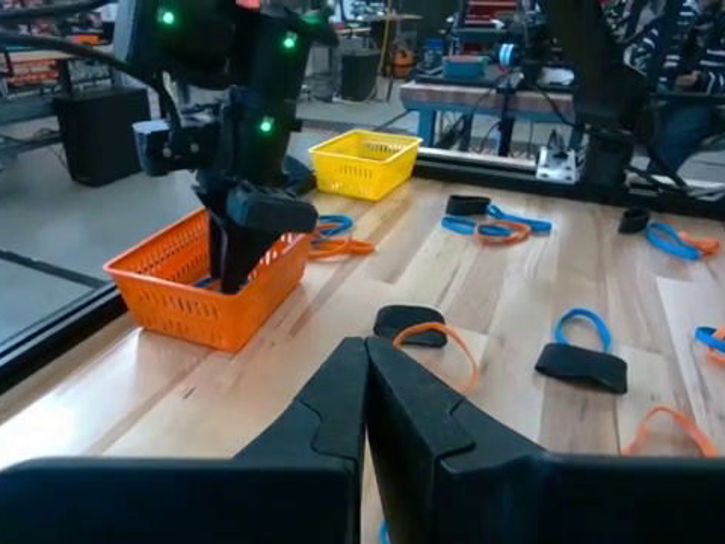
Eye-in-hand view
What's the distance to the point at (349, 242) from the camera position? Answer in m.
0.517 m
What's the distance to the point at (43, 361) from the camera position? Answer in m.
0.319 m
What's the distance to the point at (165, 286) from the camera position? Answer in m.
0.320 m
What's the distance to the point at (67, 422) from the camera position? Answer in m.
0.279 m
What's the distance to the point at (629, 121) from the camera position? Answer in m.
0.611 m
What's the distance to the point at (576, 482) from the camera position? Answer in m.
0.036 m
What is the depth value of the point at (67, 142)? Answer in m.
3.182 m
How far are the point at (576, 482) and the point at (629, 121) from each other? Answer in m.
0.678 m
